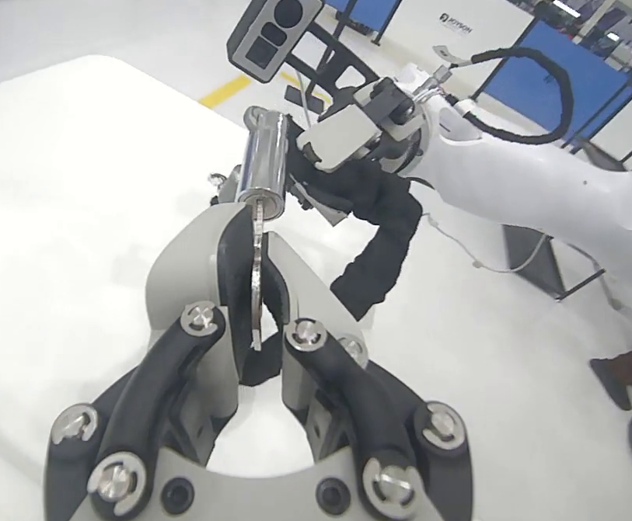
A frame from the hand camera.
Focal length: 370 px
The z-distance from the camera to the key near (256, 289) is 0.1 metres.
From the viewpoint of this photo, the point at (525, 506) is 1.3 metres away.
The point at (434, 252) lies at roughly 2.0 metres from the camera.
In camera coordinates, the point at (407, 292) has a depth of 1.7 metres.
